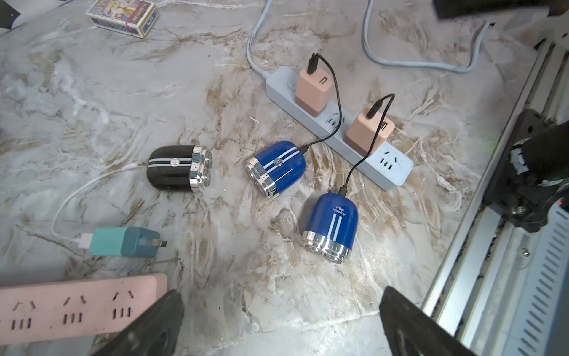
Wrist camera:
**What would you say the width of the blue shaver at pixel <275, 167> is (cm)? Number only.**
6.8

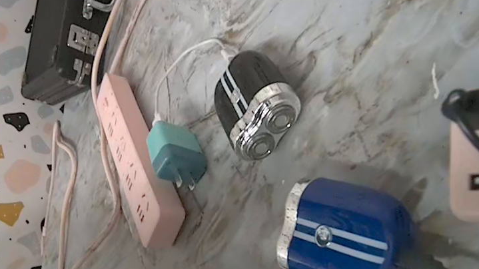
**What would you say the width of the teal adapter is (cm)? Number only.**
5.5

